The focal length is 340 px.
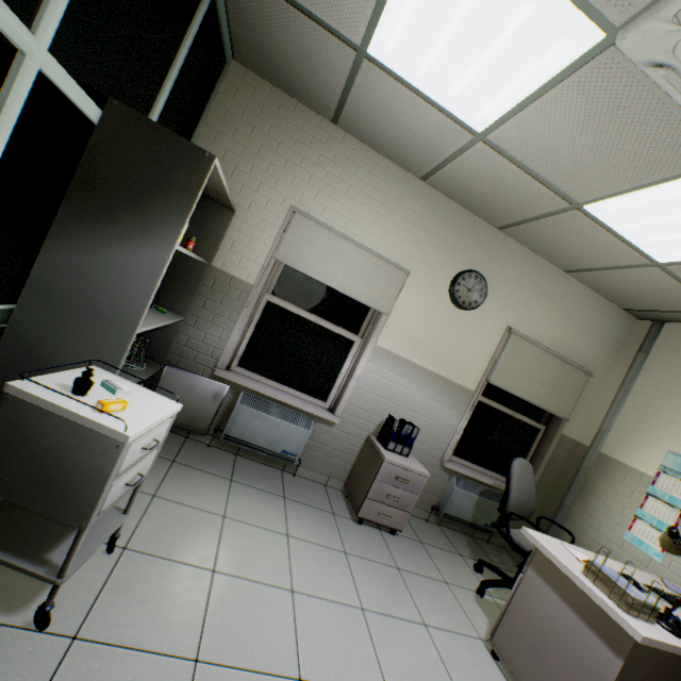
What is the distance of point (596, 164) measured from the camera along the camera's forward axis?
2246mm

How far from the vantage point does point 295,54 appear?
2.55 meters

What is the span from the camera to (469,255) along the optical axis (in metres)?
3.68

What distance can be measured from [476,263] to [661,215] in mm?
1521

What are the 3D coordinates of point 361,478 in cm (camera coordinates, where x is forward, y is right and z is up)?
(341, 21, -138)

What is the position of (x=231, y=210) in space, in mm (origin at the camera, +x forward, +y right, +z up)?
(2922, -936, 1119)

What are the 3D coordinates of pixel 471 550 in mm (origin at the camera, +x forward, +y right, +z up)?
(3775, 1457, -2330)

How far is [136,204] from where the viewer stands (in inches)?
69.2

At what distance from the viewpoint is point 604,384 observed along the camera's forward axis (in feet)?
14.0

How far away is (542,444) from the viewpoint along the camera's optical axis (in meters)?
4.30

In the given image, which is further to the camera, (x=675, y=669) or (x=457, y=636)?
(x=457, y=636)

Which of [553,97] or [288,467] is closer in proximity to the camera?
[553,97]

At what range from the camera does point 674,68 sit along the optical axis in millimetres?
1473

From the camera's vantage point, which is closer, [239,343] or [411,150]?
[411,150]

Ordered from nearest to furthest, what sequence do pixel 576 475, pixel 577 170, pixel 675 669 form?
pixel 675 669
pixel 577 170
pixel 576 475

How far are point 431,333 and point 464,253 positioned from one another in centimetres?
93

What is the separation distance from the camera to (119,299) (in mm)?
1799

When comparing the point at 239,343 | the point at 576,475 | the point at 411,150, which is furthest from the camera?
the point at 576,475

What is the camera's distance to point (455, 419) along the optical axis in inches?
154

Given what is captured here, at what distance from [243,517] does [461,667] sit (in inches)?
67.0

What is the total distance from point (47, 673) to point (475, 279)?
3968 mm

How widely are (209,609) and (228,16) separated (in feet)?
12.6

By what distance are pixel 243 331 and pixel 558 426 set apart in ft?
12.9
